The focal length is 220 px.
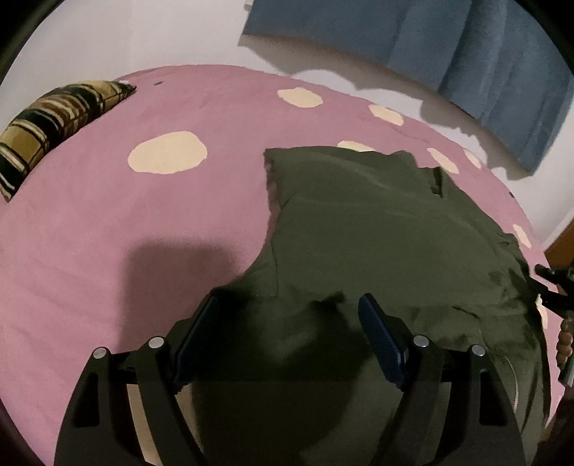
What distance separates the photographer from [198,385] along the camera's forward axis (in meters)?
0.096

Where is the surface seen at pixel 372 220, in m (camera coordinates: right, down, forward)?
(0.071, -0.016, 0.179)

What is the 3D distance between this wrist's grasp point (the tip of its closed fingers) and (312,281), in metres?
0.023

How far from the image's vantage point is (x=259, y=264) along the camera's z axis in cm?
15.0

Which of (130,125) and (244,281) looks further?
(130,125)

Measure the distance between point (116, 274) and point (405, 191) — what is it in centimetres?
29.1

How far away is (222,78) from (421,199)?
0.495 metres

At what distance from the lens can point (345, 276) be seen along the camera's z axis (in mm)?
151

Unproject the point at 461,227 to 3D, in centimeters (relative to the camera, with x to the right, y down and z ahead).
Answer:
(21.5, -1.5, 21.2)

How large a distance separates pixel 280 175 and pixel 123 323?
18.0 cm

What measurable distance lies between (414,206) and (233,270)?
0.191 m

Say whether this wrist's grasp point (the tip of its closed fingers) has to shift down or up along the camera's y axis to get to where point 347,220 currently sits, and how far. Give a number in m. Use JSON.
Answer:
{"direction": "up", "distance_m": 0.051}

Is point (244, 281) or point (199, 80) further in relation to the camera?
point (199, 80)

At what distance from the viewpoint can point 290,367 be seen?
11.0 cm

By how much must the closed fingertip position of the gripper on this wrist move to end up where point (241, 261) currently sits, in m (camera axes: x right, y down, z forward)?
(-0.034, -0.019, 0.026)

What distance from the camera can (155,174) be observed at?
0.618 ft

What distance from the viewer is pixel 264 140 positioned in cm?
27.2

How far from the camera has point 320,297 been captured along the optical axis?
0.141m

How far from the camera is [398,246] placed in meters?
0.171

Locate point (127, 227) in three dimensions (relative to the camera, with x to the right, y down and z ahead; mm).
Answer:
(-129, -9, 140)

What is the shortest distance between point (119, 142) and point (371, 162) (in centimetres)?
34.9

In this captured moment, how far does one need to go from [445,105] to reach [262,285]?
0.950 metres

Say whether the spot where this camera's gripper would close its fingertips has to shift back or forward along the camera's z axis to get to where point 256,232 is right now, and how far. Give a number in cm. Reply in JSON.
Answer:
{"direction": "forward", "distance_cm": 4.6}

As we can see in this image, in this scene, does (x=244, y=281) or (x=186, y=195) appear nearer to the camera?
(x=244, y=281)

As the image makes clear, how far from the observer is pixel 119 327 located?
0.098 meters

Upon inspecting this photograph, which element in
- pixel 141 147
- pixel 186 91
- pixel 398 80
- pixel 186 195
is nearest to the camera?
pixel 186 195

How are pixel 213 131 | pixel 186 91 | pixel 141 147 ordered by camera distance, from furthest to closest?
pixel 186 91 → pixel 213 131 → pixel 141 147
